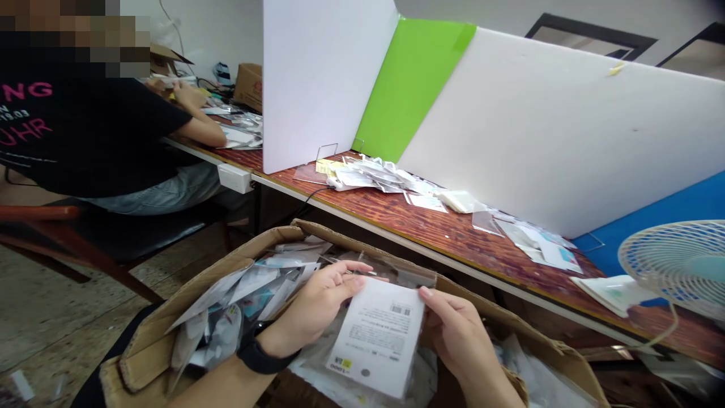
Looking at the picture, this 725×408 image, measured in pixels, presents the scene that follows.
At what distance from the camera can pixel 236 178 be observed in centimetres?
49.8

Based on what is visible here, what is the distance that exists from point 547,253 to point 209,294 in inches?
34.33

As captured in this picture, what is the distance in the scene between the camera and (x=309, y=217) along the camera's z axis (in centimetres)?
119.0

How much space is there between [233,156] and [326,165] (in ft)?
0.958

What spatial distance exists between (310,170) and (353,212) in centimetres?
27.5

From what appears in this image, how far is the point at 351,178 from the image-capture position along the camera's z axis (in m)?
0.562

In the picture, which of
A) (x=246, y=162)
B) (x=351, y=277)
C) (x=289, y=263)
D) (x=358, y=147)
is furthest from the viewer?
(x=358, y=147)

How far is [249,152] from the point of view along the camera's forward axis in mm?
592

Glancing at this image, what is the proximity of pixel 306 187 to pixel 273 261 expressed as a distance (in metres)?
0.264

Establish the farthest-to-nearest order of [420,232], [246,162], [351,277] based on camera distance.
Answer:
1. [246,162]
2. [420,232]
3. [351,277]

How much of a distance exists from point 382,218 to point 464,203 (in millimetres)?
411

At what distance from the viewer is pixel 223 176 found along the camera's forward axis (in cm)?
50.5

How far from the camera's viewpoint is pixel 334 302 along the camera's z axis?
18.7 centimetres

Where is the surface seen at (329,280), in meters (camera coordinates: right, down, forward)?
(-0.030, 0.123, 0.215)

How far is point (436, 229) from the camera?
0.513 metres

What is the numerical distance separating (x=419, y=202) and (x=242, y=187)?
1.904 ft

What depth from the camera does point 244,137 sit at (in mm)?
613

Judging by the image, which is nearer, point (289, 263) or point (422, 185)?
point (289, 263)

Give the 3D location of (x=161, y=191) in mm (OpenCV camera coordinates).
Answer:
(-581, -48, 533)

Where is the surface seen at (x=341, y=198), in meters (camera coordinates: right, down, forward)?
(-0.036, -0.020, 0.510)

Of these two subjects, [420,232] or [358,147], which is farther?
[358,147]

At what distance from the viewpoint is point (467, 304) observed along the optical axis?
0.209 m
